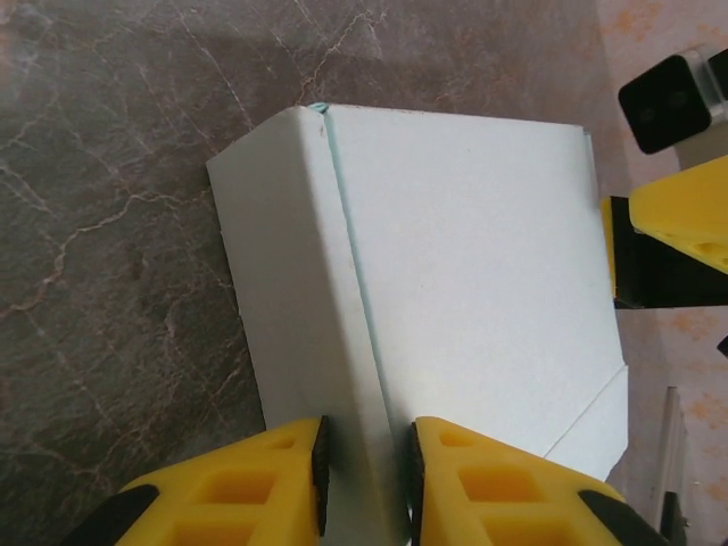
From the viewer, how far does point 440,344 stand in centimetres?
10.2

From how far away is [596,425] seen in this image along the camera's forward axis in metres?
0.164

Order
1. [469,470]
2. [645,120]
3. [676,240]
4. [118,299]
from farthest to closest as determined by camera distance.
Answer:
[645,120] → [676,240] → [118,299] → [469,470]

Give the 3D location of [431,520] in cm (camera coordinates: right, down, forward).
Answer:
(1.0, 3.4, 6.2)

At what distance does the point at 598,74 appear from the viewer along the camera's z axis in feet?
1.660

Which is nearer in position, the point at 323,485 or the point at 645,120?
the point at 323,485

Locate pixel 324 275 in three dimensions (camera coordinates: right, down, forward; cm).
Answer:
(-0.6, 0.0, 8.4)

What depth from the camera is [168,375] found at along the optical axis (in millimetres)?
97

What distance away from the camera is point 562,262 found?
15.4cm

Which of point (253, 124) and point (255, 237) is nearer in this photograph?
point (255, 237)

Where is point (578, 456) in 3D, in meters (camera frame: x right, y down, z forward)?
(0.075, 0.062, 0.151)

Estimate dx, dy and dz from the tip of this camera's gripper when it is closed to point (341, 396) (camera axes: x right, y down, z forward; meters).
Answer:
(-0.004, -0.011, -0.007)

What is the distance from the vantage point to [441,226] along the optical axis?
0.107 meters

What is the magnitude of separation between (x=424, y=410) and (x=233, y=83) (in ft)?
0.314

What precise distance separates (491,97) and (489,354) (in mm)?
188

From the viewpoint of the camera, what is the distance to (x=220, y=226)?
0.363 feet

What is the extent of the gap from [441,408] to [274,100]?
96 millimetres

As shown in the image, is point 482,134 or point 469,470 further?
point 482,134

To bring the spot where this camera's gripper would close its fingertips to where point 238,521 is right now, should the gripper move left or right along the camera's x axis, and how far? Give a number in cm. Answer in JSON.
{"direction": "left", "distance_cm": 1.7}

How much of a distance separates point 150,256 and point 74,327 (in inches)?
0.82

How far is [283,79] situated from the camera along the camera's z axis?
0.436 ft

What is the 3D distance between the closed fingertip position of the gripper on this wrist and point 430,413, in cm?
1.6

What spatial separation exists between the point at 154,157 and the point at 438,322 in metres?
0.074

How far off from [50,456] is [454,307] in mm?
87

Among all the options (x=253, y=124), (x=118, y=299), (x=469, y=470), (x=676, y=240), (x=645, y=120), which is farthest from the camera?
(x=645, y=120)

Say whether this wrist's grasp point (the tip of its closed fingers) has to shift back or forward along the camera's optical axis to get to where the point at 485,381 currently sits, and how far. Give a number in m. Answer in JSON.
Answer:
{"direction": "forward", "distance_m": 0.020}

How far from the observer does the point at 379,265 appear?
0.091 m
